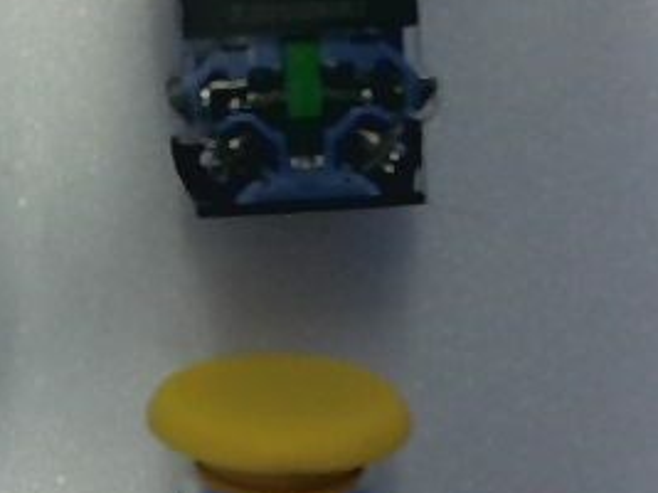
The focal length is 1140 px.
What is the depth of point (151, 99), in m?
0.187
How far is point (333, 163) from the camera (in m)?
0.158
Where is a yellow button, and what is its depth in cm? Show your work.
Pixel: (257, 412)
Edges: (149, 416), (410, 416)
Size in the image = 410 - 149 = 261 px
True size ~ 4.0 cm
Distance from the camera = focal length * true size / size in the image = 1140 * 4.0 / 261 = 17.5 cm
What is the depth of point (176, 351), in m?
0.191
